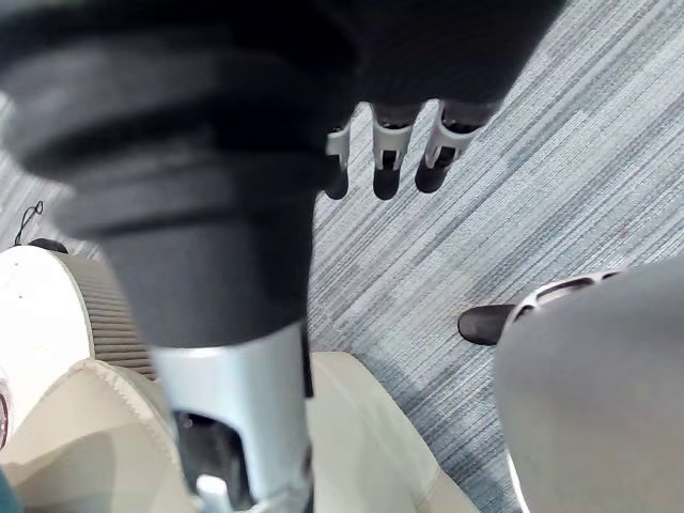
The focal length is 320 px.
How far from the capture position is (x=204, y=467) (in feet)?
0.221

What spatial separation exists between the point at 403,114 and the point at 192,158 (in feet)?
0.292

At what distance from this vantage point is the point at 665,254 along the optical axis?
459 millimetres

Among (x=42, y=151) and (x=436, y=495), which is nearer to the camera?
(x=42, y=151)

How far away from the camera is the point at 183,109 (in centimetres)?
4.9

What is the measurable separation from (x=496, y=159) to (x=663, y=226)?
25.8 cm

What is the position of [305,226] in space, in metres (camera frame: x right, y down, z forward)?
(-0.006, -0.009, 0.067)

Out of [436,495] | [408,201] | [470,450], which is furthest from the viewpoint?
[408,201]

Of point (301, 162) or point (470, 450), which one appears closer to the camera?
point (301, 162)

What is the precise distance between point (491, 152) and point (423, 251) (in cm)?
21.4

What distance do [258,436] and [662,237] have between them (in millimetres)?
639

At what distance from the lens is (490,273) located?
547mm

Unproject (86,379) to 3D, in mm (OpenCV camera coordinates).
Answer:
(-155, 70, 204)

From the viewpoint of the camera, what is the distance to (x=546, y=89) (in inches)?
22.24

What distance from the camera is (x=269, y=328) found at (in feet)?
0.215

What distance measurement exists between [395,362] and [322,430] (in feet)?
0.999

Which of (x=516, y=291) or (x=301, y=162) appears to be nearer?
(x=301, y=162)

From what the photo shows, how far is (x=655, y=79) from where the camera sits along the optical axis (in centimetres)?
49.9

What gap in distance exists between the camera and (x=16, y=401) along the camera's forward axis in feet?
1.819

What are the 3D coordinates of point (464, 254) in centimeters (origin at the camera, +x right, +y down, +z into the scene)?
(23.2, -2.4, 56.9)

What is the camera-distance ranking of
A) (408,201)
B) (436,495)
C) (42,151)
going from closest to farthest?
(42,151)
(436,495)
(408,201)

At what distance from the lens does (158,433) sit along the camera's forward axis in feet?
0.634
